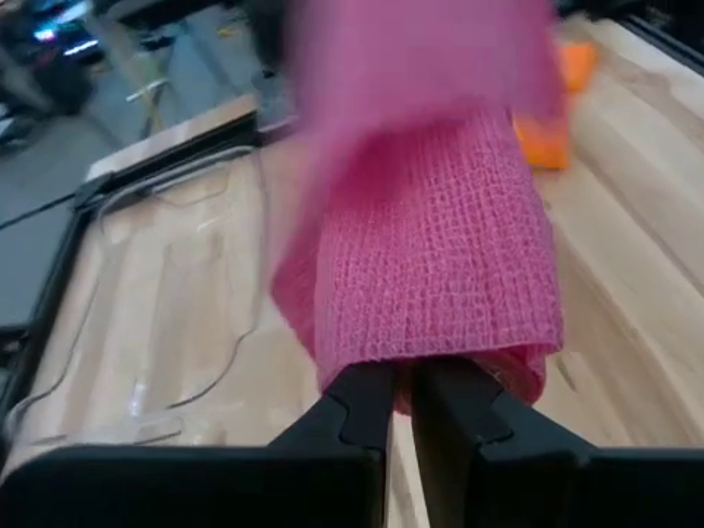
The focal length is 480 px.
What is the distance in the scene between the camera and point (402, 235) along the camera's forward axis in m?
0.106

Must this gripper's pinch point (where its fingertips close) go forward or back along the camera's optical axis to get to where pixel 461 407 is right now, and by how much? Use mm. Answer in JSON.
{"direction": "back", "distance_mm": 42}

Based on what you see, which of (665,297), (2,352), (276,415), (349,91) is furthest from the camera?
(2,352)

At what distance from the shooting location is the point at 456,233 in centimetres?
10.3

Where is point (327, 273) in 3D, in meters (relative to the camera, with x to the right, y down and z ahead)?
(-0.005, 0.002, 0.108)

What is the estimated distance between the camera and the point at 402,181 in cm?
11.2

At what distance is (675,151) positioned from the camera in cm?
39.5

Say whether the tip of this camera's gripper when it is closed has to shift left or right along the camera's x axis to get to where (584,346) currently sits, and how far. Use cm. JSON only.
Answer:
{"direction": "right", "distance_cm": 14.5}

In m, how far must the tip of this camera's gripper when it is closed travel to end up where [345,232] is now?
0.031

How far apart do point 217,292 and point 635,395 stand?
375 mm

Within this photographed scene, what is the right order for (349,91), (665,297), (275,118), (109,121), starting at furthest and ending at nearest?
(109,121)
(275,118)
(665,297)
(349,91)

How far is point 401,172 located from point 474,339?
0.146 ft

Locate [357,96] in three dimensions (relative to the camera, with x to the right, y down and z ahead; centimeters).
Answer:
(0.1, -4.2, 12.0)

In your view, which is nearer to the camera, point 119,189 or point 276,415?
point 276,415

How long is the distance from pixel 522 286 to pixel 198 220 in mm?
545

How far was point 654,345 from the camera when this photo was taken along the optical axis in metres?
0.301

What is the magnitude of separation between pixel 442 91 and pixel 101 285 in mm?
565

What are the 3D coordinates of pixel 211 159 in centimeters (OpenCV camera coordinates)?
(-19.3, -14.5, 65.9)

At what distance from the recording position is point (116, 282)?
56.7cm

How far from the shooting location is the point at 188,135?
0.745 metres

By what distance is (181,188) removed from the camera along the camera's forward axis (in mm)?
660

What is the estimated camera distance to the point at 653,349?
0.299 metres

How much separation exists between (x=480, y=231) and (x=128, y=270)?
21.92 inches

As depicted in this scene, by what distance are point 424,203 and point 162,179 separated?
63.9 centimetres

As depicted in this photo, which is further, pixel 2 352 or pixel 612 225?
pixel 2 352

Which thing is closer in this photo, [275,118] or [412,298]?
[412,298]

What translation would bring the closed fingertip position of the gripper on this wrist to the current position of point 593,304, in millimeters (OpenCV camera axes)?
(160, 9, 225)
